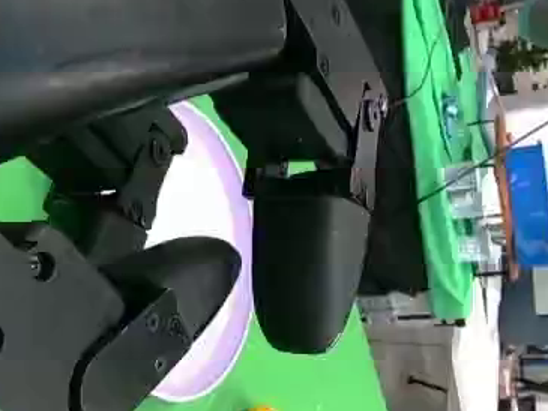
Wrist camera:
which of the plate located at (216, 359) and the point at (421, 62) does the camera see from farther away
Reply in plain English. The point at (421, 62).
Need the closer of the point at (454, 122) and the point at (349, 348) to the camera. Reply in plain English. Closer: the point at (349, 348)
Estimate how far from the lens the point at (452, 162) is. No need to be exact. Reply in plain English. It's about 108 cm away.
